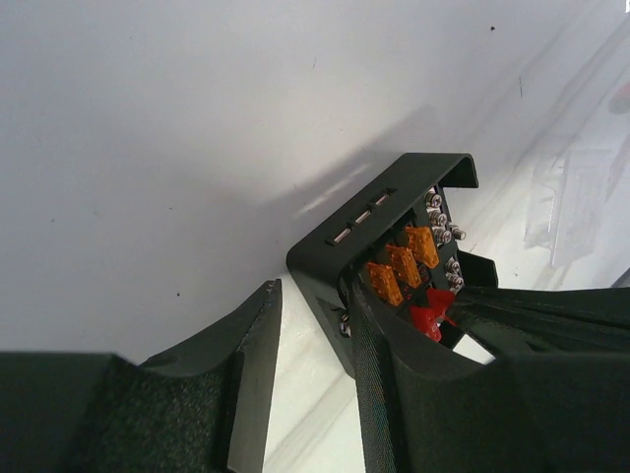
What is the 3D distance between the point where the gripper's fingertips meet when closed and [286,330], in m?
0.027

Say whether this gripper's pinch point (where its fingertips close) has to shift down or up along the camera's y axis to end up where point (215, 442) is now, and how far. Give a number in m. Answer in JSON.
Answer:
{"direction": "down", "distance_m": 0.018}

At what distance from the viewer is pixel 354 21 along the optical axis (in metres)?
0.154

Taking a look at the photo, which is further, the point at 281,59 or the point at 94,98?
the point at 281,59

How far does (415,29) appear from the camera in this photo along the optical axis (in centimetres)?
17.5

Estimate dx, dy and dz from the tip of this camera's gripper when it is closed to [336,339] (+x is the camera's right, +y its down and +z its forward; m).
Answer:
(0.015, 0.025, 0.015)

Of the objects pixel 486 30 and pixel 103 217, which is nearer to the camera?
pixel 103 217

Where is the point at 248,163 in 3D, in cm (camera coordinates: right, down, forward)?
(-2.4, -2.7, 13.8)

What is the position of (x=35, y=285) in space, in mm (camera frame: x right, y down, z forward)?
(-78, 13, 107)

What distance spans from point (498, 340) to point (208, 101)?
137 mm

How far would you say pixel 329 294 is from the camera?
0.442 ft

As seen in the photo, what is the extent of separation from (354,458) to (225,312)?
13.0cm

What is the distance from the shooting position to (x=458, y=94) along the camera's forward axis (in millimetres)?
203

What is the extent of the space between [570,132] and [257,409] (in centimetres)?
31.5

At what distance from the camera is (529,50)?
23.8 cm

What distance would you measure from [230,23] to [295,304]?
10.8 cm

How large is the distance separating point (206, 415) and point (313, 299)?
0.093m

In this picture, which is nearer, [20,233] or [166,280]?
[20,233]

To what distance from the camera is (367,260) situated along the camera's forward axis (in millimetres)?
144

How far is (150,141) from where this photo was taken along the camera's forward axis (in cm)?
11.8

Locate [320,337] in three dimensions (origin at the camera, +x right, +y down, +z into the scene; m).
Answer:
(0.002, 0.046, 0.177)

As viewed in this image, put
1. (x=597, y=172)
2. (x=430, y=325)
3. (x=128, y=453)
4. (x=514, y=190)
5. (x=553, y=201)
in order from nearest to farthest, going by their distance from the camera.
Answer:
1. (x=128, y=453)
2. (x=430, y=325)
3. (x=514, y=190)
4. (x=553, y=201)
5. (x=597, y=172)

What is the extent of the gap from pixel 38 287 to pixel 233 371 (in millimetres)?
69

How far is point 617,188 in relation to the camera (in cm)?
38.9

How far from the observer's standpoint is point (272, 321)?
127mm

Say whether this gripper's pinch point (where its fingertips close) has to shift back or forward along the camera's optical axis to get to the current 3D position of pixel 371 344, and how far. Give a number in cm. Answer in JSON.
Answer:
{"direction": "back", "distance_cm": 6.4}

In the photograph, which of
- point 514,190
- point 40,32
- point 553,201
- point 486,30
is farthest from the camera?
point 553,201
